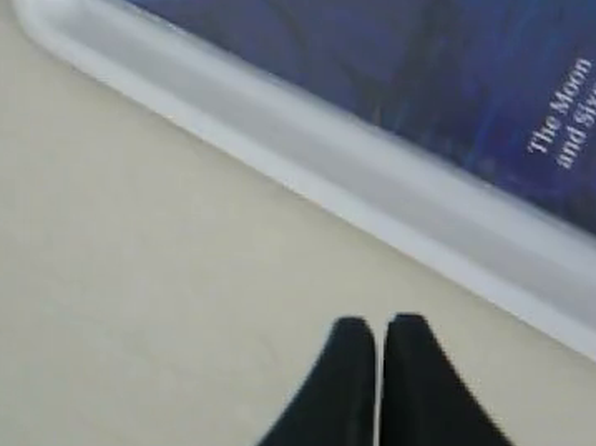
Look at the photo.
distance from the surface at (181,40) to the surface at (450,423) (millimetres) = 200
depth separation the surface at (472,148) to the surface at (181,40) (millimetres) = 40
straight-line distance the surface at (316,239) to the surface at (553,47) (millimetres) = 88
dist the surface at (472,148) to the surface at (211,390) (millimetres) = 100
the surface at (450,423) camera range (millimetres) = 88
depth of the surface at (316,239) (millimetres) = 241
